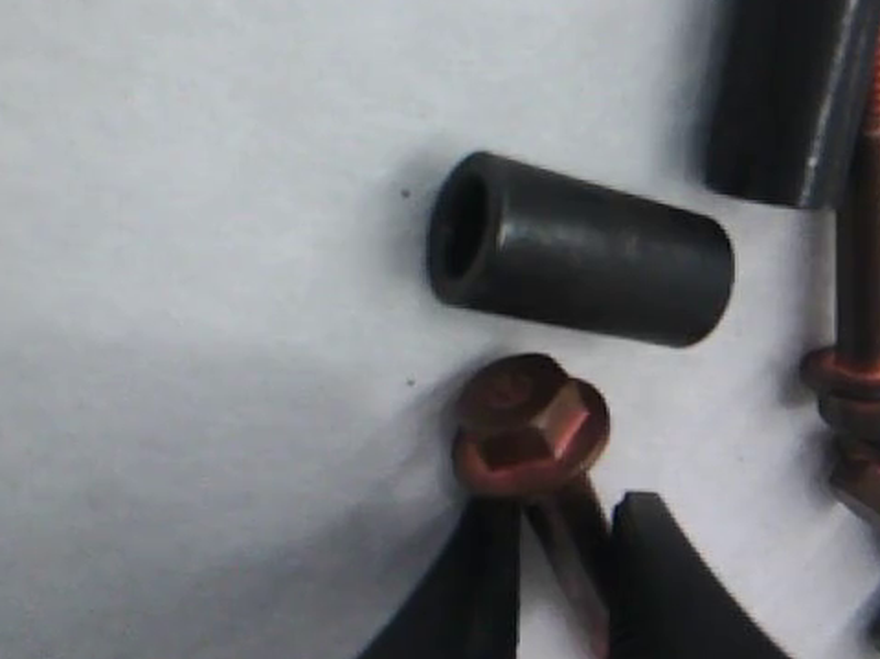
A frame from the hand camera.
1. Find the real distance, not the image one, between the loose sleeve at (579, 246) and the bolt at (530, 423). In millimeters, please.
22 millimeters
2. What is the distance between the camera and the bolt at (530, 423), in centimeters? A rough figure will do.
11 centimeters
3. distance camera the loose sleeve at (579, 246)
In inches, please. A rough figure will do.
4 inches
